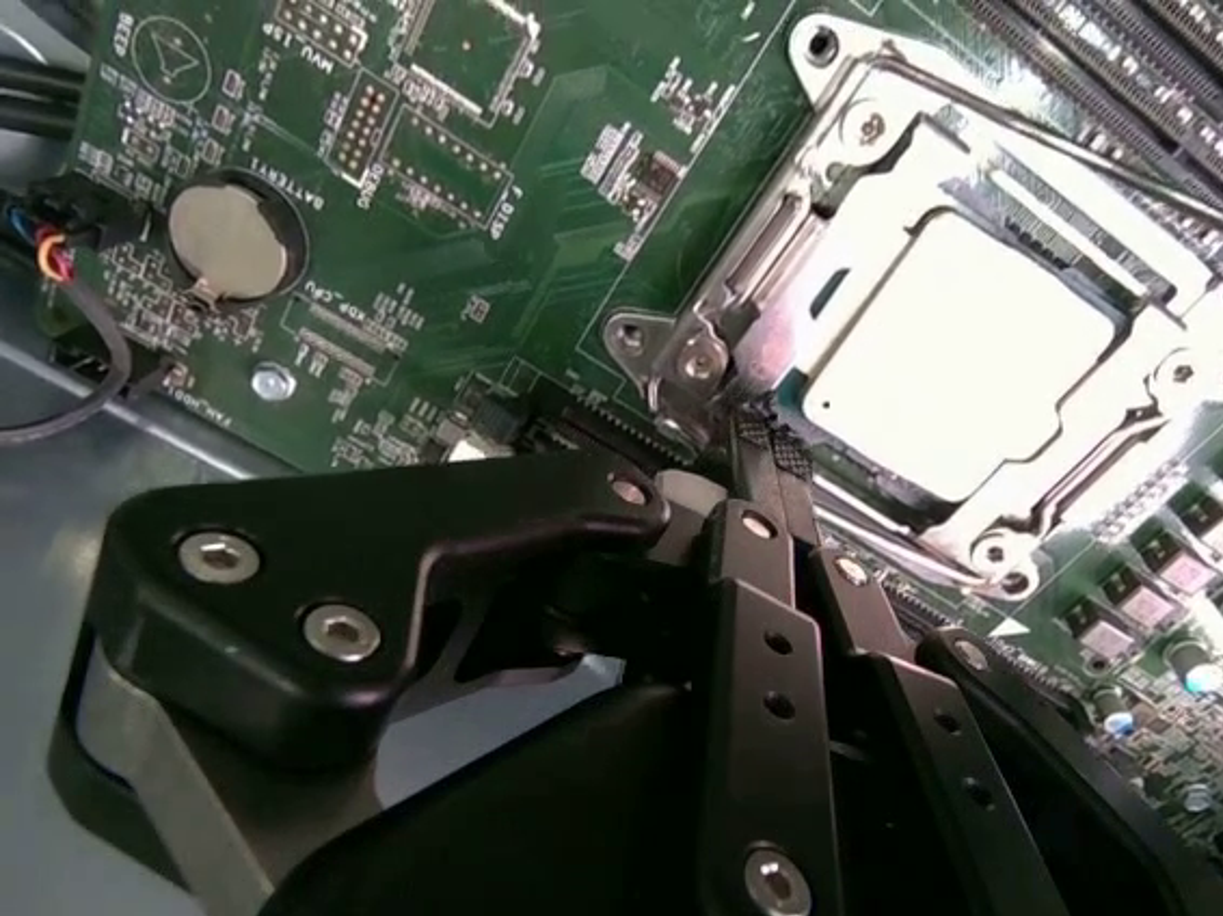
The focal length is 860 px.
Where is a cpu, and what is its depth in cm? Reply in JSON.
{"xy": [962, 333], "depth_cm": 14.3}
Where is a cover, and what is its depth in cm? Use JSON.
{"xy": [1157, 292], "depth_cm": 14.5}
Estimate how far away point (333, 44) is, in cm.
13.3
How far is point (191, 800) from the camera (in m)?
0.068
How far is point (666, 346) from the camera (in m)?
0.152
